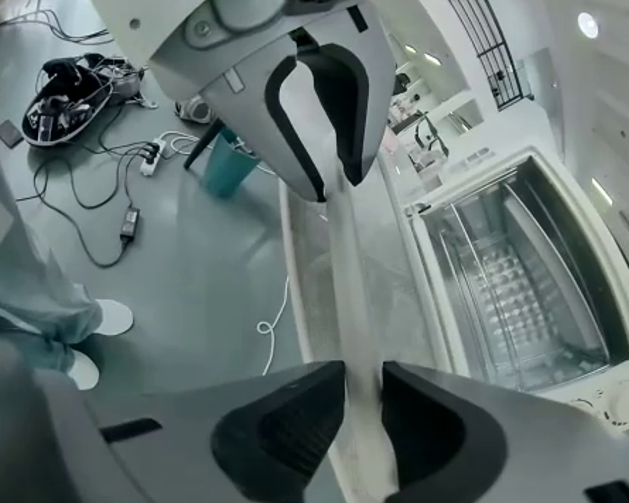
Quick check: how far is the spot at (369,336) from the spot at (430,164)? Answer in m. 4.593m
Estimate the distance that separates the spot at (467,160) and the spot at (218,216). Answer in m. 4.642m
Of the spot at (392,368) and the spot at (467,160), which is a longer way from the camera? the spot at (467,160)
How far do you reckon the spot at (392,368) is from the spot at (492,113)? Answer in m. 5.945m
Which is nearer to us in this shot, the spot at (553,160) or the spot at (492,113)? the spot at (553,160)
The spot at (218,216) is how far from the camera? Answer in m. 0.940m
Distance of the spot at (430,164) from the lens? Answer in m. 3.683m
